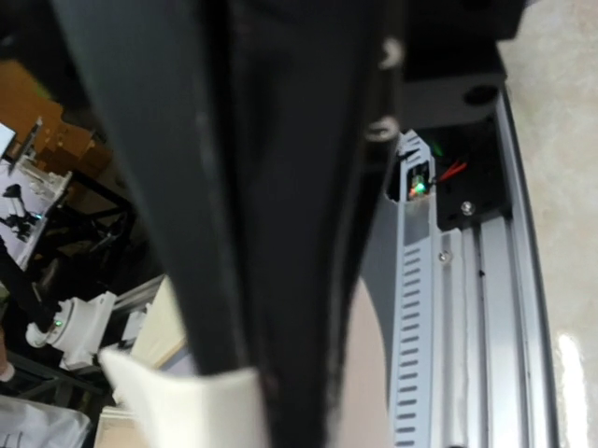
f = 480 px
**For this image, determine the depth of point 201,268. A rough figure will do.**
roughly 51 mm

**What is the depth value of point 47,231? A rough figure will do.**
roughly 3155 mm

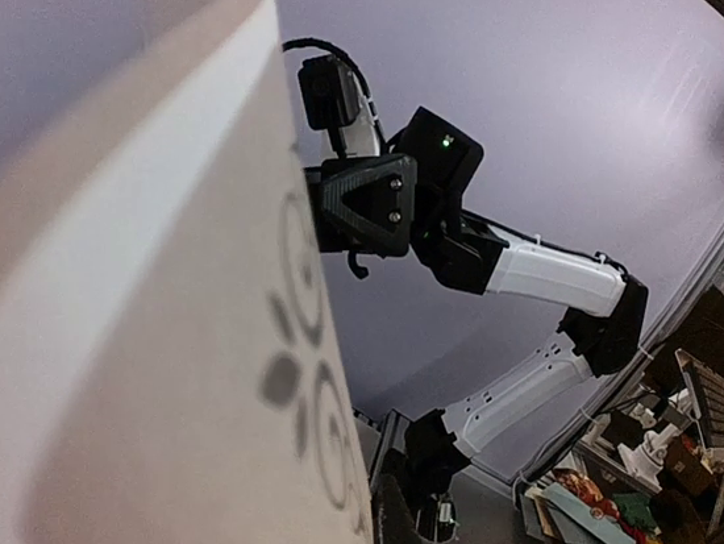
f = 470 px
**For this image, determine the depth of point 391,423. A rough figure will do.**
roughly 798 mm

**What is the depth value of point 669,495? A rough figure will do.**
roughly 2548 mm

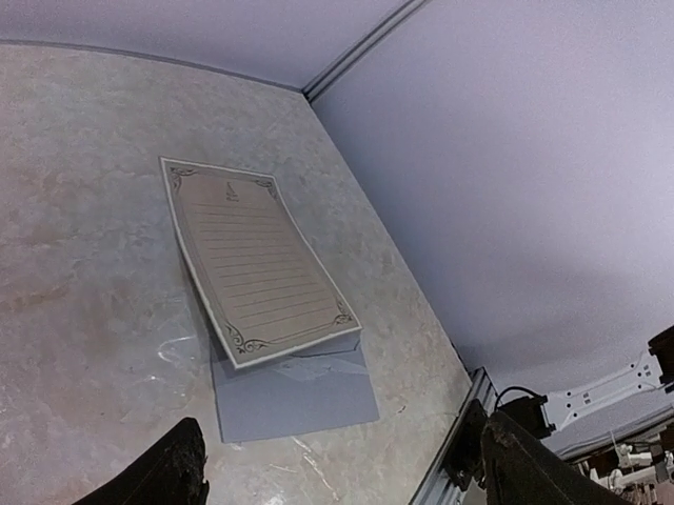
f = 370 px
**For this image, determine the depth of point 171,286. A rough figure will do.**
roughly 322 mm

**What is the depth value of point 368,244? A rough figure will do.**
roughly 633 mm

